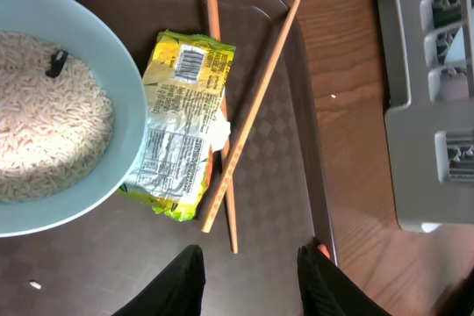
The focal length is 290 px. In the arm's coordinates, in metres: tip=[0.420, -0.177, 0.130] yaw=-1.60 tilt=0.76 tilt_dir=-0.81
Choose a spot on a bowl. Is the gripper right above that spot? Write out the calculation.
Bowl: pixel (58, 21)
Spot straight below the gripper: (147, 211)
Error right in the picture ≈ -0.058 m
Error up in the picture ≈ 0.110 m
Picture right, in the arm's axes = (cos(yaw), sin(yaw)) = (cos(-1.60), sin(-1.60)) = (-0.029, -1.000)
Picture up, in the arm's axes = (-sin(yaw), cos(yaw)) = (1.000, -0.029)
Move = error right × picture right + error up × picture up = -0.058 × (-0.029, -1.000) + 0.110 × (1.000, -0.029) = (0.112, 0.055) m
New position = tip + move = (0.420, -0.177) + (0.112, 0.055) = (0.532, -0.122) m
Length of the move = √(0.112² + 0.055²) = 0.125 m
Lined up (within 0.02 m)? 0.125 ≥ 0.02, so no
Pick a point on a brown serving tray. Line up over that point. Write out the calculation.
Brown serving tray: pixel (95, 258)
Spot straight below the gripper: (147, 211)
Error right in the picture ≈ -0.033 m
Error up in the picture ≈ -0.030 m
Picture right, in the arm's axes = (cos(yaw), sin(yaw)) = (cos(-1.60), sin(-1.60)) = (-0.029, -1.000)
Picture up, in the arm's axes = (-sin(yaw), cos(yaw)) = (1.000, -0.029)
Move = error right × picture right + error up × picture up = -0.033 × (-0.029, -1.000) + (-0.030) × (1.000, -0.029) = (-0.029, 0.034) m
New position = tip + move = (0.420, -0.177) + (-0.029, 0.034) = (0.391, -0.143) m
Length of the move = √((-0.029)² + 0.034²) = 0.045 m
Lined up before moving (within 0.02 m)? 0.045 ≥ 0.02, so no
